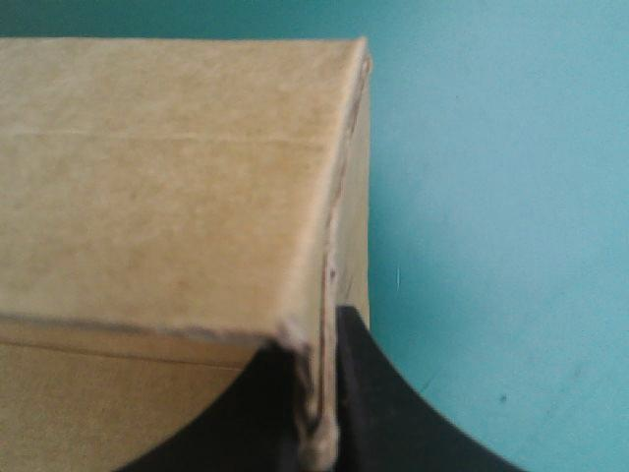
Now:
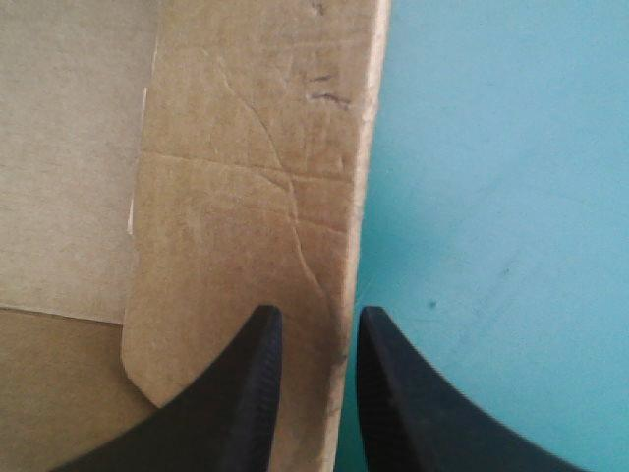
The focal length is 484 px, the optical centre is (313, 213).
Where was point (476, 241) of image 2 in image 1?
[548, 338]
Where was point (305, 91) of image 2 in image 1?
moved
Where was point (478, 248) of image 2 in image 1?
[550, 345]
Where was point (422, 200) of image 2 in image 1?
[495, 292]
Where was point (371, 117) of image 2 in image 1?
moved
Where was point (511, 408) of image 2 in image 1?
out of view
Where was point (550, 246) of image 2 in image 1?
[623, 351]
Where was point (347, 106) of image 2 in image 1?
moved
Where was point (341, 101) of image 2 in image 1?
moved
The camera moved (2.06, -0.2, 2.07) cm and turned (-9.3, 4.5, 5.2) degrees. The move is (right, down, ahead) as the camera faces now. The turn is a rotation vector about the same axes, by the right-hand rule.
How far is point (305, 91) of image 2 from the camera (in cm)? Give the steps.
Match in image 1: it moved, so can't triangulate
Depth by eye ≈ 12.9 cm
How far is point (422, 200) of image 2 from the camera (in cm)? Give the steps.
Match in image 1: (495, 292)
Lens distortion: small
With the camera's turn undone = (495, 292) rotated by (9.3, -4.5, -5.2) degrees = (454, 197)
Shift in x = 454 - 422 = 32 px
Pixels from centre = 454 - 313 = 141 px
Depth = (focal length * move right - pixels from centre * move ahead) / shift = (484 * 2.06 - 141 * 2.07) / 32 = (997.04 - 291.87) / 32 = 705.17 / 32 = 22.0 cm
